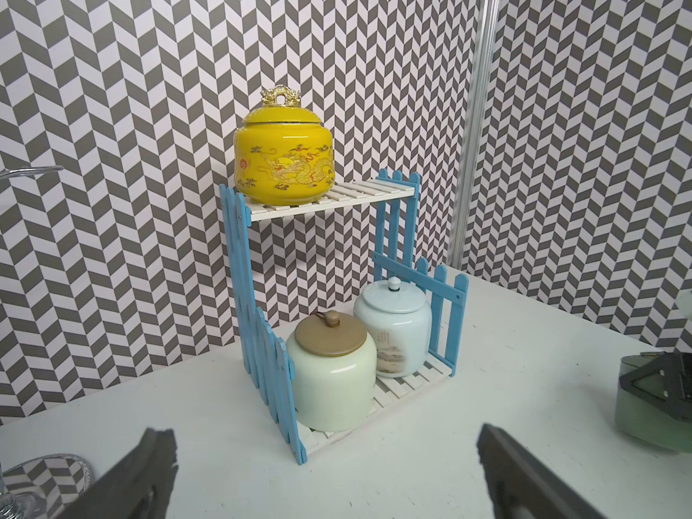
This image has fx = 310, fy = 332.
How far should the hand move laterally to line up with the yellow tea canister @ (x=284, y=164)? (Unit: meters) left by 0.03 m
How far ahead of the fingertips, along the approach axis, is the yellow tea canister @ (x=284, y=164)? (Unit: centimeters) ~31 cm
